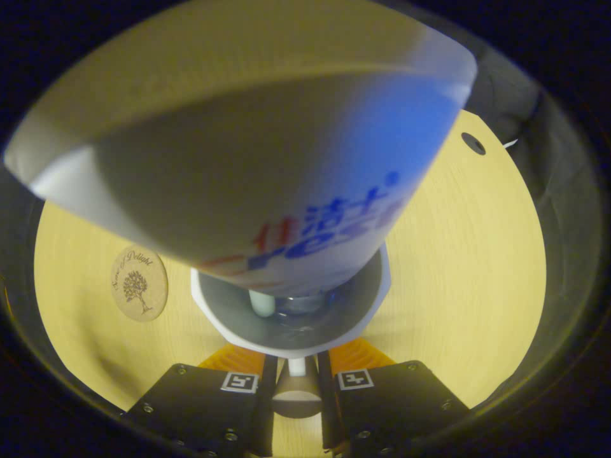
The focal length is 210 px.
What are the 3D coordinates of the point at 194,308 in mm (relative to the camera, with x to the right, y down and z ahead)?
(-100, 81, 152)

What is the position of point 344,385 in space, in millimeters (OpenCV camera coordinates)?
(17, 73, 59)

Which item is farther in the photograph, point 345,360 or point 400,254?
point 400,254

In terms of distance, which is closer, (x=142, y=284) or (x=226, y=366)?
(x=226, y=366)

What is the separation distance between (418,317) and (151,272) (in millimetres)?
263

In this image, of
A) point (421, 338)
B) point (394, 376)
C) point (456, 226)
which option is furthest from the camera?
point (456, 226)

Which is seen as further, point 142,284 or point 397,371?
point 142,284

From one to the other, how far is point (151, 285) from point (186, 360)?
9.2 cm

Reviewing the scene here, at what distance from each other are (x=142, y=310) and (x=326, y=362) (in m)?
0.189

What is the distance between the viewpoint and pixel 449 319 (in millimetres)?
148

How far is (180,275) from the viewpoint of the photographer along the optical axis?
16.0cm

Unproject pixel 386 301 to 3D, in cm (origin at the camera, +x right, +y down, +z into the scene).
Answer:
(7.1, 7.1, 15.7)

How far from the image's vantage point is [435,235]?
0.176 meters

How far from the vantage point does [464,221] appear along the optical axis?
18.1 centimetres

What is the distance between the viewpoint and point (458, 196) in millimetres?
190

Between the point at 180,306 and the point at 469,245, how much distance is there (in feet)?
1.007

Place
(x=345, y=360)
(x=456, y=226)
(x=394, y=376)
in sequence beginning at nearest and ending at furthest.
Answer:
(x=394, y=376) → (x=345, y=360) → (x=456, y=226)

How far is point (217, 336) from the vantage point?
0.144 meters

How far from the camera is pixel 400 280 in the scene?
0.163 meters

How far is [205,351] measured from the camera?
0.454ft

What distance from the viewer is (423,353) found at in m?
0.138

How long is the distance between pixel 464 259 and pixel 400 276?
0.087m

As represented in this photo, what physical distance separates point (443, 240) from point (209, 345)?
0.254m
